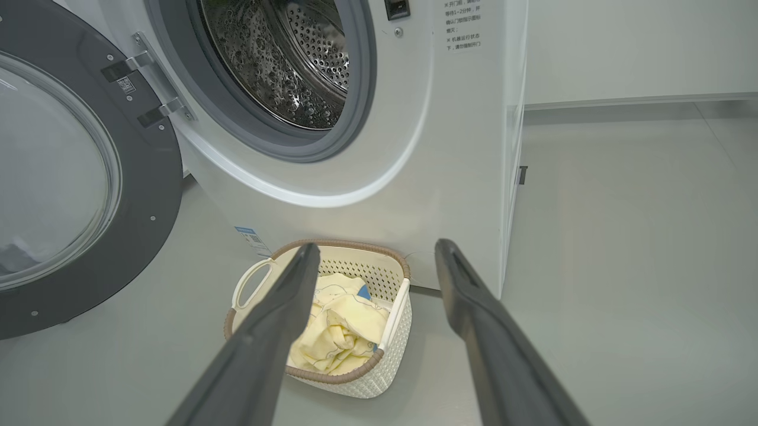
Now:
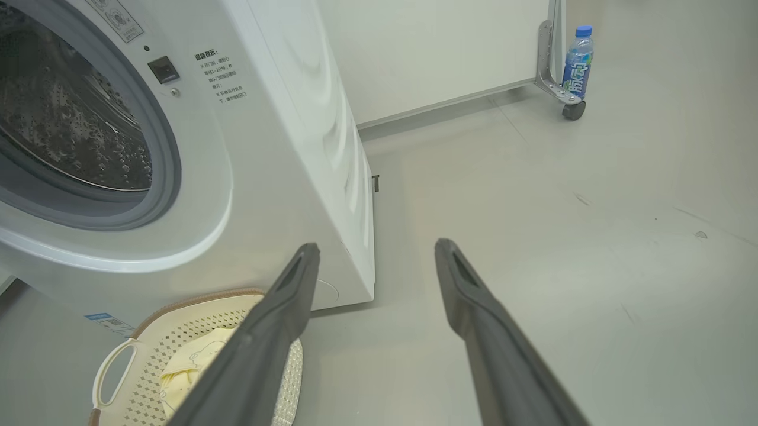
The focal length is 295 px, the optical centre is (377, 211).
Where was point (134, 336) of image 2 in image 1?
[273, 257]
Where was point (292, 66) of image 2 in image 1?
[519, 21]
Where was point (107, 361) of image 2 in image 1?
[249, 271]
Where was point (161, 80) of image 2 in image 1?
[390, 17]
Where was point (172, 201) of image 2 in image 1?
[345, 146]
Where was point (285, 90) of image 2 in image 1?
[514, 47]
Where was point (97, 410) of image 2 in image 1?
[233, 310]
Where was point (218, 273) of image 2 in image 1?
[359, 225]
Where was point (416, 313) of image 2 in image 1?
[546, 331]
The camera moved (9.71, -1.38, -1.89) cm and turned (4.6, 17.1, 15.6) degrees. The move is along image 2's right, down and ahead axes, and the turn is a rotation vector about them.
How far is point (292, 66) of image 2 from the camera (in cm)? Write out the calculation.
In image 1: (519, 21)
Lens distortion: small
Corrected for the turn = (519, 21) rotated by (-4.6, -17.1, -15.6) degrees = (373, 47)
Shift in x = 373 − 292 = 81 px
Pixels from centre = 373 − 377 = -4 px
Depth = (focal length × move right − pixels from centre × move ahead) / shift = (295 × 9.71 − (-4) × (-1.89)) / 81 = (2864.45 − 7.56) / 81 = 2856.89 / 81 = 35.3 cm
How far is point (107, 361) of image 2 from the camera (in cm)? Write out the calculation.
In image 1: (249, 271)
Lens distortion: too large to triangulate
Estimated depth ≈ 43.4 cm
